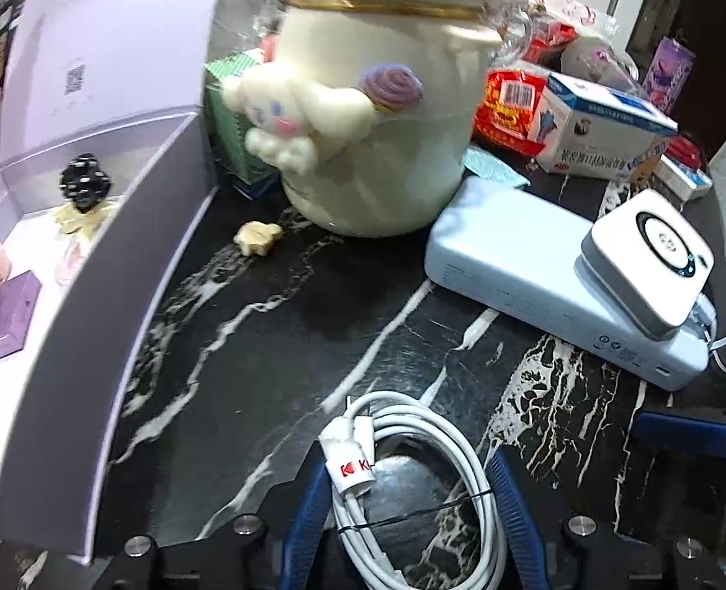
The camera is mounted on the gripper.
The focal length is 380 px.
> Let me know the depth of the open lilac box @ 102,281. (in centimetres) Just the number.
12.9
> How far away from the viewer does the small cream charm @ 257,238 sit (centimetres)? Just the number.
18.8
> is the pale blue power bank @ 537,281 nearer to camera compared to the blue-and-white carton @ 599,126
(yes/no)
yes
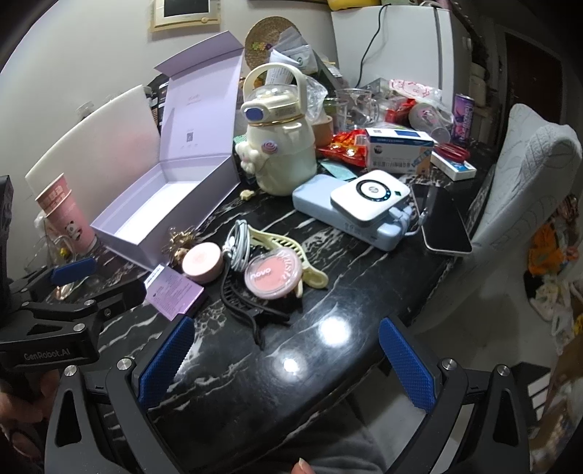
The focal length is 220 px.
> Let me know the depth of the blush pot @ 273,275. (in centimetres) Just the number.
20.5
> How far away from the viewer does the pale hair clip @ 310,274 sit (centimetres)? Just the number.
21.8
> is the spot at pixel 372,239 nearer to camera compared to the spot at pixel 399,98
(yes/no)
yes
